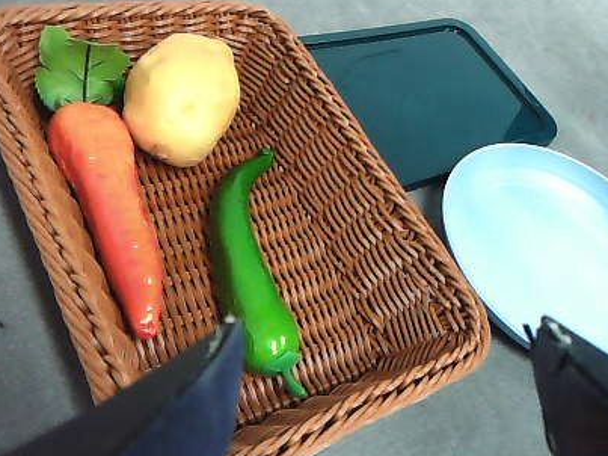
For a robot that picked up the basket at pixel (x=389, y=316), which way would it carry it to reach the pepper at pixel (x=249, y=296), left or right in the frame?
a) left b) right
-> a
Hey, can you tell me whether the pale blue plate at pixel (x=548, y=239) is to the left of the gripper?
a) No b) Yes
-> a
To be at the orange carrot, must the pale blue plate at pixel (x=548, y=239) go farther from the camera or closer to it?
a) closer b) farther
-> a
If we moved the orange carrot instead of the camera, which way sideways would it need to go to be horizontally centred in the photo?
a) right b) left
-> a
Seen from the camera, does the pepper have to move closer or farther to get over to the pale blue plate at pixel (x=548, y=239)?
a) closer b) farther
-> b
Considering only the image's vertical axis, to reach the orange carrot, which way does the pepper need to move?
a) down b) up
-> b
